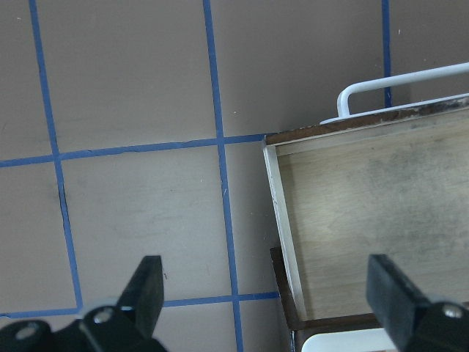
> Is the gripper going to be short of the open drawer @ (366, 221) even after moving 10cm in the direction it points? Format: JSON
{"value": true}
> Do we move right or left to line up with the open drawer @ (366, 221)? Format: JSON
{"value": "right"}
